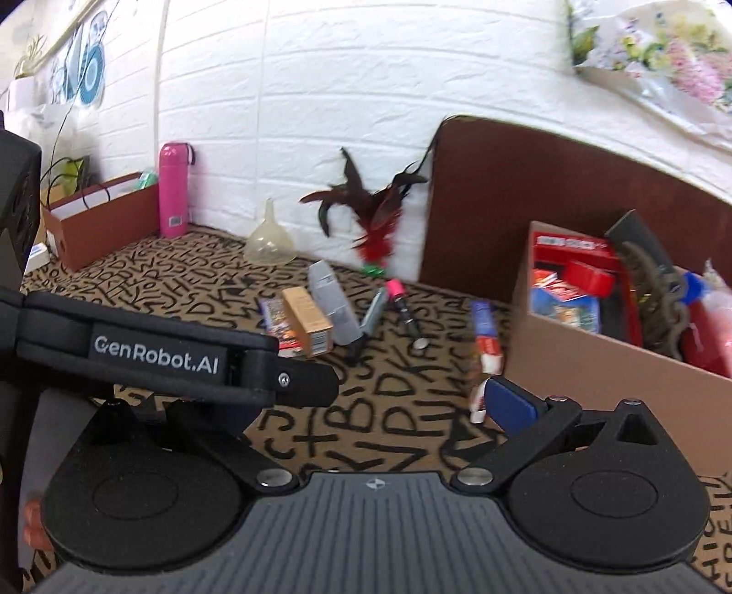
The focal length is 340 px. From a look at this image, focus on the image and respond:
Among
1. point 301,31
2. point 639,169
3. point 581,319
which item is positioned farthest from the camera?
point 301,31

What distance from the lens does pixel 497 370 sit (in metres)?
0.25

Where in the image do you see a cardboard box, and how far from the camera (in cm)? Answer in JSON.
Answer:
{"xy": [590, 347], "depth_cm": 19.7}

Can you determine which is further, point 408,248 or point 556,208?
point 408,248

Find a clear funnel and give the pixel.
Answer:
(270,238)

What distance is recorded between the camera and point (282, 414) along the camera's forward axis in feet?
0.89

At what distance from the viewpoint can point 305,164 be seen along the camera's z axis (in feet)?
1.74

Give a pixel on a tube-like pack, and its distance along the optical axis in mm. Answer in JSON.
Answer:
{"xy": [485, 338], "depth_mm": 282}

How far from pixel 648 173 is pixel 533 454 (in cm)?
46.3

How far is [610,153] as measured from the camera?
0.34 metres

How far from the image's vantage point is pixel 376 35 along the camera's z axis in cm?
39.7

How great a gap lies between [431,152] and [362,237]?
0.17 metres

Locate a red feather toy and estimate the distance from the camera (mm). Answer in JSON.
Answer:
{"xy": [375, 220], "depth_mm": 368}

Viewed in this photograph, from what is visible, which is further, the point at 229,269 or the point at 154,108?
the point at 154,108

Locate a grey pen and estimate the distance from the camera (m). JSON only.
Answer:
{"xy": [368, 325], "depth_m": 0.370}

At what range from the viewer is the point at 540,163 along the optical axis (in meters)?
0.39

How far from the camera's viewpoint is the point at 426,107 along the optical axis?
1.395 ft

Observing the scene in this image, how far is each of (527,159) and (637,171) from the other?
0.523ft

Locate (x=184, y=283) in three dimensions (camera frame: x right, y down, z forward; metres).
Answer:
(-0.276, -0.021, 0.444)

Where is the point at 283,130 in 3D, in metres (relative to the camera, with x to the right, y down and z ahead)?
(-0.154, -0.283, 0.517)

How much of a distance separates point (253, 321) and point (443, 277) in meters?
0.28

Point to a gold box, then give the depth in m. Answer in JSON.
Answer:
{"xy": [308, 325], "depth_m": 0.309}

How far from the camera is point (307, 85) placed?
468mm
